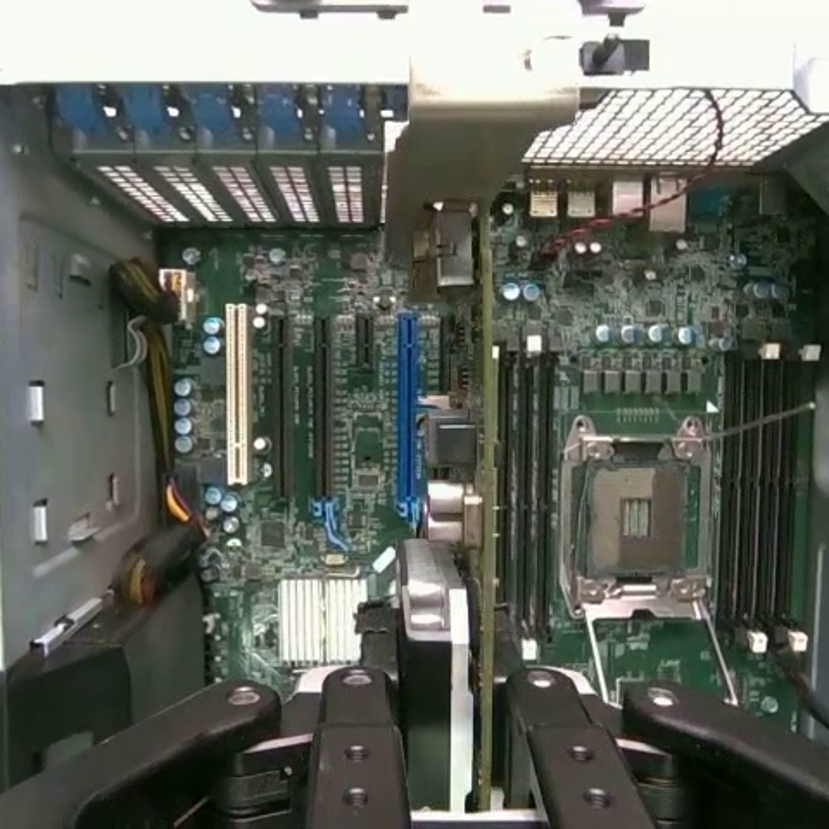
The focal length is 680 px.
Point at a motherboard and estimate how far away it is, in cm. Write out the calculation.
Position in the image: (655, 354)
Opposite edges: (177, 460), (809, 452)
Apparent size = sqrt((809 - 177)**2 + (460 - 452)**2) = 632 px
Actual size ~ 31.9 cm
Distance = focal length * actual size / apparent size = 680 * 31.9 / 632 = 34.3 cm
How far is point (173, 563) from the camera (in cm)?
28.1
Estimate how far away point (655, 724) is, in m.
0.10
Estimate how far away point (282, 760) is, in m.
0.10
